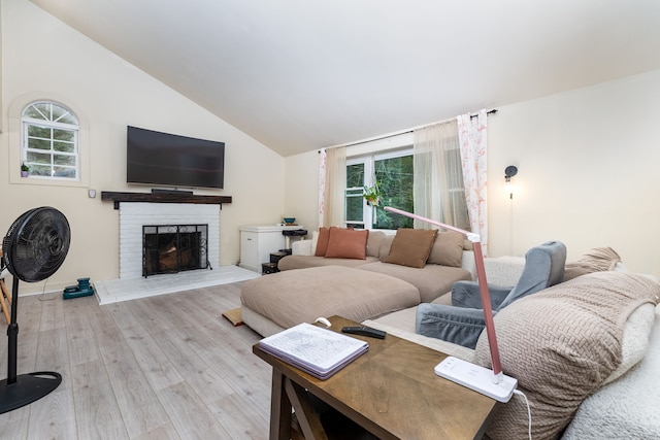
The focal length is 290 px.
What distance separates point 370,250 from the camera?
157 inches

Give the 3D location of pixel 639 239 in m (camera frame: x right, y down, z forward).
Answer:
(2.59, 0.16, 2.39)

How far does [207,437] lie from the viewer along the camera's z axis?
1.37m

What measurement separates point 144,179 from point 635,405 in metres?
4.92

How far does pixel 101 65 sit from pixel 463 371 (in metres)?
5.31

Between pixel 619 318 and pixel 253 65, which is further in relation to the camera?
pixel 253 65

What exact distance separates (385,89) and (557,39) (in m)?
1.53

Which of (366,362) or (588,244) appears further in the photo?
(588,244)

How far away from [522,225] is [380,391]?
2969mm

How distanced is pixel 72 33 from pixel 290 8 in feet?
10.6

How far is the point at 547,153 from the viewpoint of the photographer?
2.81 metres

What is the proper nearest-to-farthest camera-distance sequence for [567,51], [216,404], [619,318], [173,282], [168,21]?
[619,318] → [216,404] → [567,51] → [168,21] → [173,282]

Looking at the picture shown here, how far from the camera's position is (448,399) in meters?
0.69

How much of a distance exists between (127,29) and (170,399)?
4038 mm

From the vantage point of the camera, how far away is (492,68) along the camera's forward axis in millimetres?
2617

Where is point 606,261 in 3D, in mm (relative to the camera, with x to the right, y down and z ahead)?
(1522, 227, 1569)

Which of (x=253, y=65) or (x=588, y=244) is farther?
(x=253, y=65)

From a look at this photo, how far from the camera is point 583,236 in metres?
2.64

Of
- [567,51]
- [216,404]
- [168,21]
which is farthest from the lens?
[168,21]

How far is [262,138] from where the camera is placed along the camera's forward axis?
5.29 meters

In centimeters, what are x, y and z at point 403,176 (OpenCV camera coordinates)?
(104, -61, 404)

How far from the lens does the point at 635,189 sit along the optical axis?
2383 millimetres

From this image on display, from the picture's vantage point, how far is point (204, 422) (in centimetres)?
146
